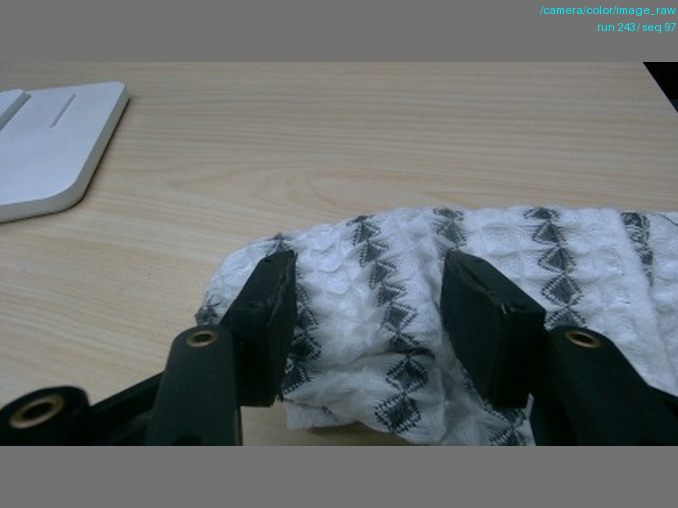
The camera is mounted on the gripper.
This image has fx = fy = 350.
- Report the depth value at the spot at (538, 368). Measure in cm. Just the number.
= 6.7
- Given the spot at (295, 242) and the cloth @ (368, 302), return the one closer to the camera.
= cloth @ (368, 302)
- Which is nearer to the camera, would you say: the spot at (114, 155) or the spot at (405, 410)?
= spot at (405, 410)
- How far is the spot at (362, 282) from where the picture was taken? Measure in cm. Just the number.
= 9.9
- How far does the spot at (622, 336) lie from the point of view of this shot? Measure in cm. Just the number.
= 8.7
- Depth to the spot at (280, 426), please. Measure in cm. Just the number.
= 11.8
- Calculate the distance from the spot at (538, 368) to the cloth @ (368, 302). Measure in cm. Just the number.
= 4.2
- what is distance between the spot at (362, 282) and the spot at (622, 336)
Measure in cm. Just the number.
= 6.7
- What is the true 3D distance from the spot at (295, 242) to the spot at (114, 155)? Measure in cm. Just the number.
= 20.3
